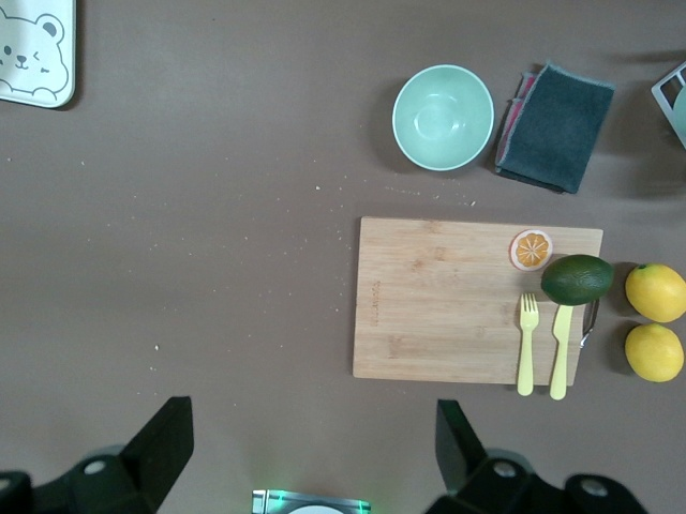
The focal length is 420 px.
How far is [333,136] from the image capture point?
0.55 meters

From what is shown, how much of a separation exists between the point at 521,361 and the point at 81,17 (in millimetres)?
745

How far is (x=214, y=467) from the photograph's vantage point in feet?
2.19

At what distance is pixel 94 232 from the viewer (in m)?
0.58

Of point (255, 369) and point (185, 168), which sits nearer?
point (185, 168)

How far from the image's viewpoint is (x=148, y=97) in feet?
1.76

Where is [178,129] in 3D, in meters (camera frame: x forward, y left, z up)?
(0.546, 0.221, 0.172)

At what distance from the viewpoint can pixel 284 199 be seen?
22.26 inches

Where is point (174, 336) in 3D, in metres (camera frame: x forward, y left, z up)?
(0.615, 0.255, -0.116)

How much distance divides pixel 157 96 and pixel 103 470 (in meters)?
0.54

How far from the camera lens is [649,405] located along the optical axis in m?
0.63

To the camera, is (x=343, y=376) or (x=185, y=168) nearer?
(x=185, y=168)

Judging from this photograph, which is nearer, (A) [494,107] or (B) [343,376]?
(A) [494,107]

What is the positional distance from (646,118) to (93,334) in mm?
828

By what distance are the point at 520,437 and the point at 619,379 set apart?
0.560ft

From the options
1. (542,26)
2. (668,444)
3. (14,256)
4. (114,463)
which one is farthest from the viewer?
(668,444)

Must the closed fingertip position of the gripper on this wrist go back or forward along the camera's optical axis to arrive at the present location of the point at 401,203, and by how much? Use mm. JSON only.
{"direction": "forward", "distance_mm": 400}

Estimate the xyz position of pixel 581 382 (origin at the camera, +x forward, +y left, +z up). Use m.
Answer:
(0.619, -0.355, -0.187)

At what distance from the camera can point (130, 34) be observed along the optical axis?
0.52 meters

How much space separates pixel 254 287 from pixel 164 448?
18.72 inches

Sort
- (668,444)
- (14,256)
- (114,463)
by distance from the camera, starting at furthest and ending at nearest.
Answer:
1. (668,444)
2. (14,256)
3. (114,463)

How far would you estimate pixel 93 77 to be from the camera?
0.53 metres

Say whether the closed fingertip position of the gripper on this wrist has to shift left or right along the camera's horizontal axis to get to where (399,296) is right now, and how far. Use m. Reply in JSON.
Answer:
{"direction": "right", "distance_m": 0.085}

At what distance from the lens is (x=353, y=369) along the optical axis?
0.61 metres

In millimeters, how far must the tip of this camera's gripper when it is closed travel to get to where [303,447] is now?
548

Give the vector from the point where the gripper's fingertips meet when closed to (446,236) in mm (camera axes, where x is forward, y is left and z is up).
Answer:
(395, -146, 90)

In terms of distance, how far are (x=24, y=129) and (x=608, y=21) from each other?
76.6cm
